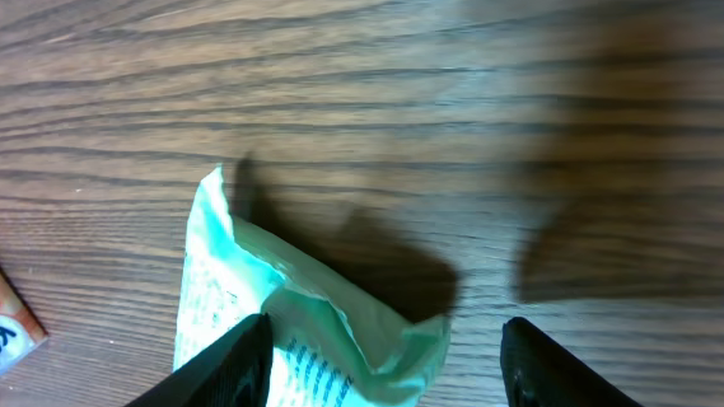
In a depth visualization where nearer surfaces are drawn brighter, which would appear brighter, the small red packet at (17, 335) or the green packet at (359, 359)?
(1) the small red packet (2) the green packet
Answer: 2
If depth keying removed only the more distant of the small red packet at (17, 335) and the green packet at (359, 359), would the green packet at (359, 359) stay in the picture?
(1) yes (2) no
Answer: 1
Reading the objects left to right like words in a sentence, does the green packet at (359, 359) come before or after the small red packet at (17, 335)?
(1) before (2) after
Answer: 2
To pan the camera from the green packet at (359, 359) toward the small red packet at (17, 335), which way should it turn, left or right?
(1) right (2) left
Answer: 2
